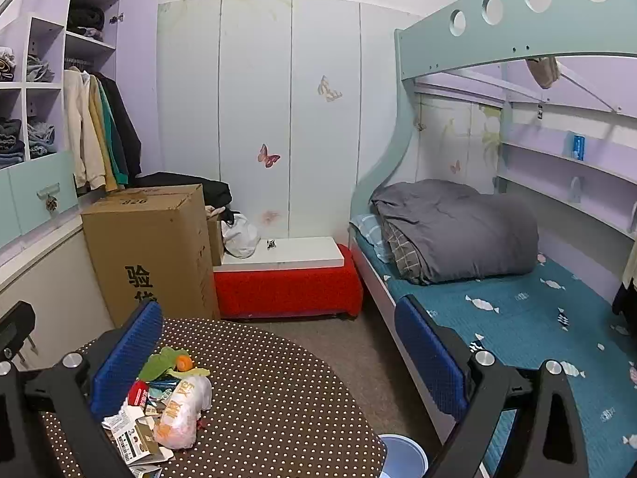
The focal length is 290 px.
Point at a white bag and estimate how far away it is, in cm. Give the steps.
Position in the image: (241, 236)
Edges: (233, 224), (250, 255)
Apparent size = √((250 - 233)² + (255 - 224)²) = 35 px
Physical size ≈ 18.5 cm
Depth = focal length × physical size / apparent size = 290 × 18.5 / 35 = 153.3 cm
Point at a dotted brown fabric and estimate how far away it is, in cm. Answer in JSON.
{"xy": [288, 440], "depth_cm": 30.3}
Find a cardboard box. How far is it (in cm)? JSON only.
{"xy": [212, 224], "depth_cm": 135.3}
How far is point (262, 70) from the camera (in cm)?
139.9
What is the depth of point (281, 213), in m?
1.672
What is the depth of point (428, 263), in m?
1.042
